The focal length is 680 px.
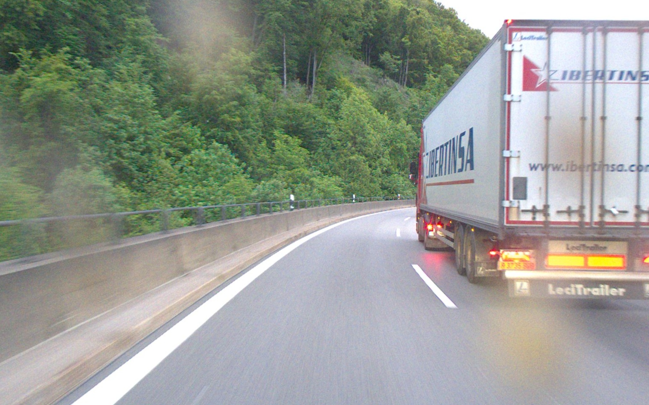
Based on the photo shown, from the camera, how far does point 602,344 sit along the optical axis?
24.0 ft

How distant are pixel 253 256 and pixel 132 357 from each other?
9.06 metres

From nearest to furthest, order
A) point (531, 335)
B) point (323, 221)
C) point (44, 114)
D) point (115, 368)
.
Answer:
point (115, 368) < point (531, 335) < point (323, 221) < point (44, 114)

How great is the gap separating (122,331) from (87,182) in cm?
6124

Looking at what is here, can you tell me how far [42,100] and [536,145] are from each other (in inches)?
2637

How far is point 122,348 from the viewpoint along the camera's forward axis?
6.54m

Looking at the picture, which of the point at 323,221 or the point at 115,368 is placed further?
the point at 323,221

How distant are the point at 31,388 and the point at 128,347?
179 centimetres

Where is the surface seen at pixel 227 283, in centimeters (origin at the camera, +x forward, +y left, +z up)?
(1181, 165, -132)

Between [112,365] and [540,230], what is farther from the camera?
[540,230]

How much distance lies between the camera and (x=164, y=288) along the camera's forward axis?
10196 mm

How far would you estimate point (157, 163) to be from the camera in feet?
245

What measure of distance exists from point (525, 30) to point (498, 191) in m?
2.03

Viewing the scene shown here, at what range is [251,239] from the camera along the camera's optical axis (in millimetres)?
18950

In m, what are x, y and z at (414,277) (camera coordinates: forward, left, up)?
(13.14, -1.73, -1.39)

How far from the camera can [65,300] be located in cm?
696

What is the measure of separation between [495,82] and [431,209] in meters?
9.40

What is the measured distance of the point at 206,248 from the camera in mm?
13638

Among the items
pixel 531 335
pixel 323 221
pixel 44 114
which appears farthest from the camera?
pixel 44 114

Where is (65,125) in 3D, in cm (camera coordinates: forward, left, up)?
(6929, 2590, 735)

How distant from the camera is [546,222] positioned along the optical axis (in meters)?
8.75

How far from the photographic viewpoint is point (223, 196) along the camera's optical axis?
71.7m

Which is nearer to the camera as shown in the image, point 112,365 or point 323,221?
point 112,365
